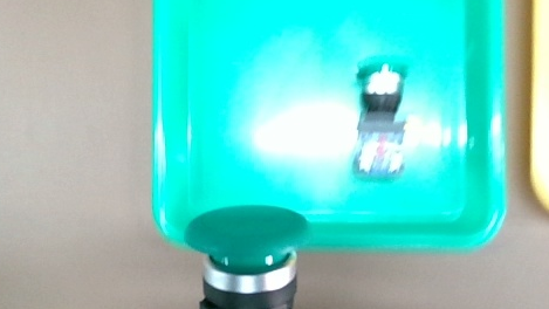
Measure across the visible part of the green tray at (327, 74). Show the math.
Real size ≈ 24.8 cm
Edge pixels: (155, 74), (502, 74)
Size in pixels = 502 - 155 = 347 px
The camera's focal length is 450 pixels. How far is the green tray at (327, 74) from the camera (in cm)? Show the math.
Depth = focal length × real size / size in pixels = 450 × 24.8 / 347 = 32.2 cm
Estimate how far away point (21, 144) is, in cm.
37.4
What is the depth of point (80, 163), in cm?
36.8
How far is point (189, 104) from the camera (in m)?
0.357
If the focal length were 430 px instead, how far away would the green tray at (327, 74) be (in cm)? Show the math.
Depth = focal length × real size / size in pixels = 430 × 24.8 / 347 = 30.7 cm
